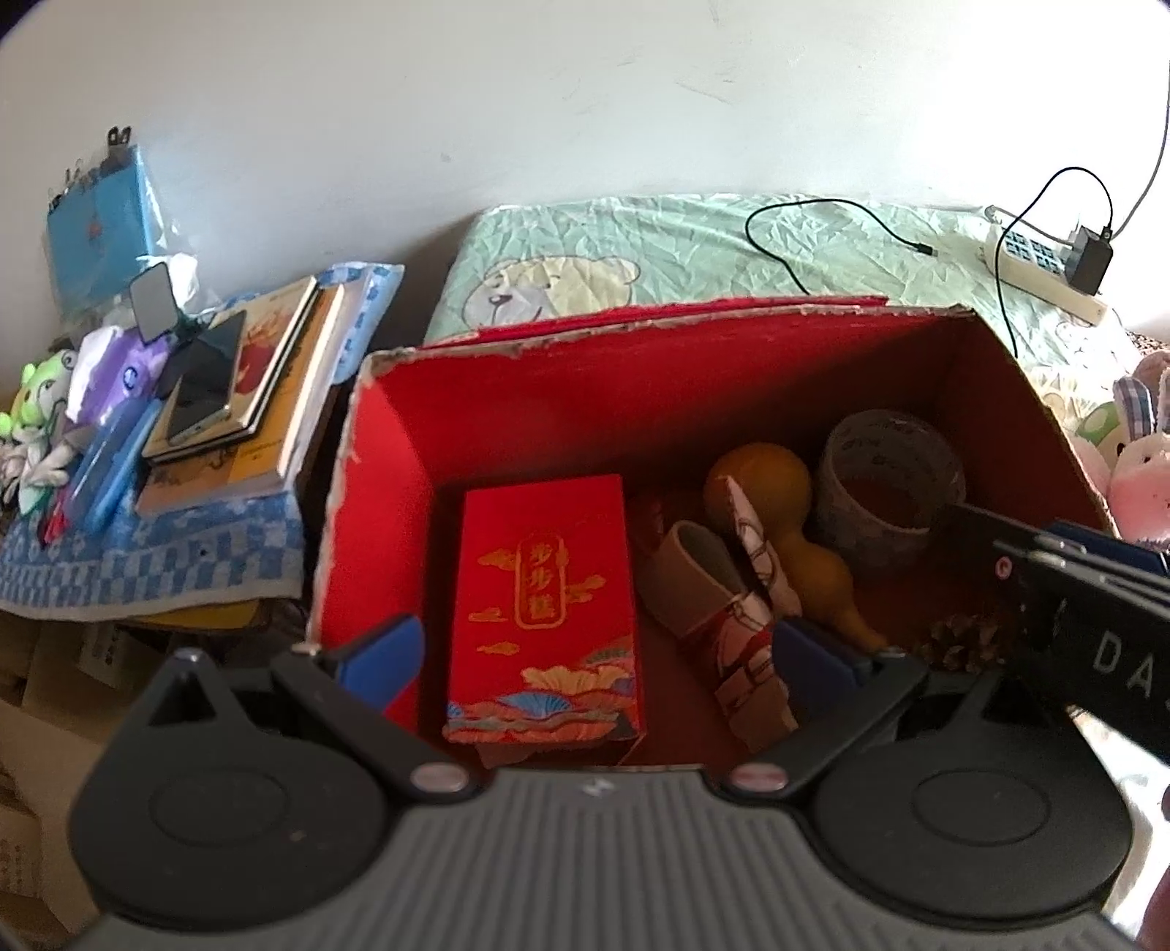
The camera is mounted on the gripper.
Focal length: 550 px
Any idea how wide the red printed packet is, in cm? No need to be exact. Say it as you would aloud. Eight centimetres
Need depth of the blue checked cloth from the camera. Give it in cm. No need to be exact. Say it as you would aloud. Thirty-three centimetres
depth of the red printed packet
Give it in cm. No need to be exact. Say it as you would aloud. Twenty-three centimetres
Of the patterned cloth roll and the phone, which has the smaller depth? The patterned cloth roll
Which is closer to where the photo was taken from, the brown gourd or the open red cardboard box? The open red cardboard box
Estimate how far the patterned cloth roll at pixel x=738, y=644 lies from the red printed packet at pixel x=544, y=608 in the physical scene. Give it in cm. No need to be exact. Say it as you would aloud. Nine centimetres
